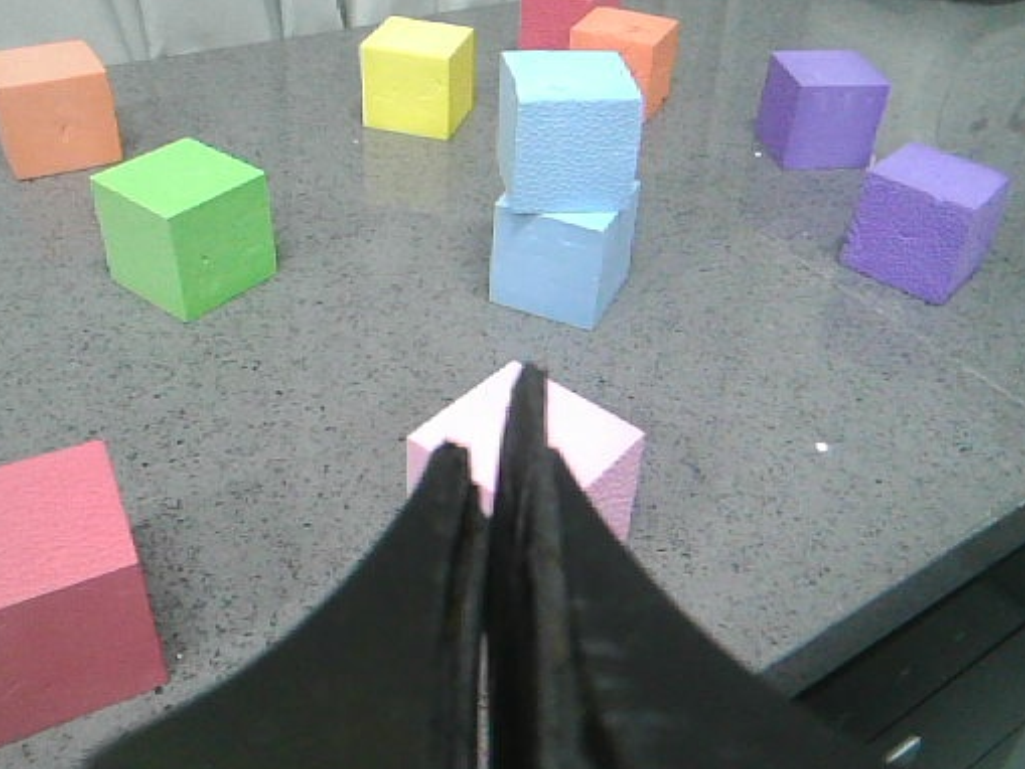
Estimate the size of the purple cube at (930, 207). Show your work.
Physical size ≈ 7.9 cm
Edges: (903, 287), (948, 154)
Size in pixels = √((948 − 903)² + (287 − 154)²) = 140 px
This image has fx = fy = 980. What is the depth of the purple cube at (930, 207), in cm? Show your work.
Distance from the camera = focal length × physical size / size in pixels = 980 × 7.9 / 140 = 55.3 cm
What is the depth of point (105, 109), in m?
0.606
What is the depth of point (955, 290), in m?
0.550
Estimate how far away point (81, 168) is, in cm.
61.9
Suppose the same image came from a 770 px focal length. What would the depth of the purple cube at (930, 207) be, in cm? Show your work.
Distance from the camera = focal length × physical size / size in pixels = 770 × 7.9 / 140 = 43.5 cm
